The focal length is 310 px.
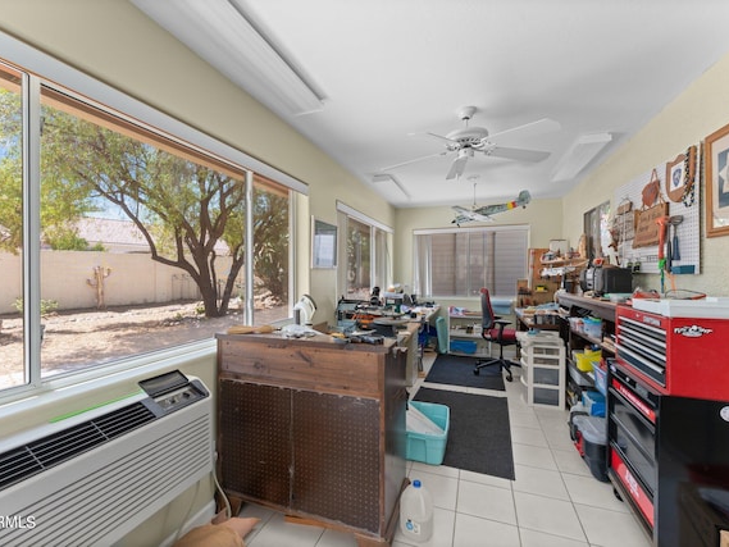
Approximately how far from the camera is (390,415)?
5.19 feet

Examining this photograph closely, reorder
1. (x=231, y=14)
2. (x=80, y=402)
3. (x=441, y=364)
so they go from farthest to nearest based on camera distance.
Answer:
(x=441, y=364) > (x=231, y=14) > (x=80, y=402)

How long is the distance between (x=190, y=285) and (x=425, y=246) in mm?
4898

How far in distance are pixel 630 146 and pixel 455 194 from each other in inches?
93.7

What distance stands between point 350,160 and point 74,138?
257 cm

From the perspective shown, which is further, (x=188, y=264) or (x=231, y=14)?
(x=188, y=264)

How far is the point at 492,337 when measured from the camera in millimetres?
4423

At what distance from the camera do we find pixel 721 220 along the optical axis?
1875mm

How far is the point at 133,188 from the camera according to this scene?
158cm

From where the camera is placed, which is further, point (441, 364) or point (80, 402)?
point (441, 364)

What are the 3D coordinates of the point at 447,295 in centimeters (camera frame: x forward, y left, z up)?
(604, -159, -42)

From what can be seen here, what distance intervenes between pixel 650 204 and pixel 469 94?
1751 millimetres

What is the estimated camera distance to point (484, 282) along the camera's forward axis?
5.85 m

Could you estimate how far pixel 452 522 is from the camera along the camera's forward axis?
1791mm

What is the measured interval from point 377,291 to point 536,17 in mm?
3283

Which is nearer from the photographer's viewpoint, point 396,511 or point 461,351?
point 396,511

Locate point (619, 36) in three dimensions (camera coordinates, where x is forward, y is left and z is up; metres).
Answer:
(1.72, -1.37, 1.28)

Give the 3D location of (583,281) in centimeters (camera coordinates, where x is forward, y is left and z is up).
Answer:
(311, -213, -7)

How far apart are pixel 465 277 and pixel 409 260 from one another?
111 cm

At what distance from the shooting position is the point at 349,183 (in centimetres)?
397

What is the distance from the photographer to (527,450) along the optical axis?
254 cm

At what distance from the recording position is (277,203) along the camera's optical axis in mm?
2742

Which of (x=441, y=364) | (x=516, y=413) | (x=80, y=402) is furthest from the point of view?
(x=441, y=364)
